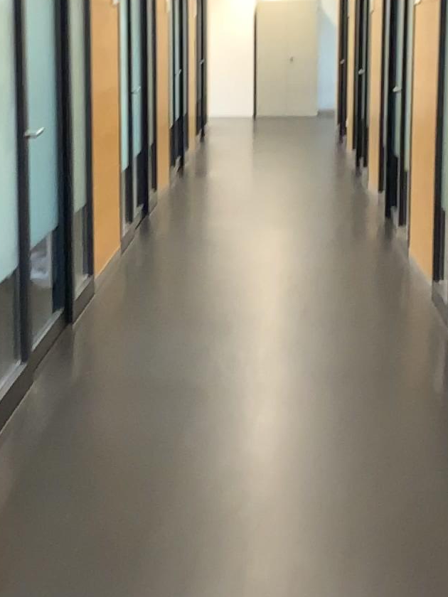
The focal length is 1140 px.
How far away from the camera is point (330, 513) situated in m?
3.48

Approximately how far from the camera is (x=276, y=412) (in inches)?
171

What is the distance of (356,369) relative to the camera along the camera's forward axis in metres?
4.86

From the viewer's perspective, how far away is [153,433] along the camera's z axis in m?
4.13
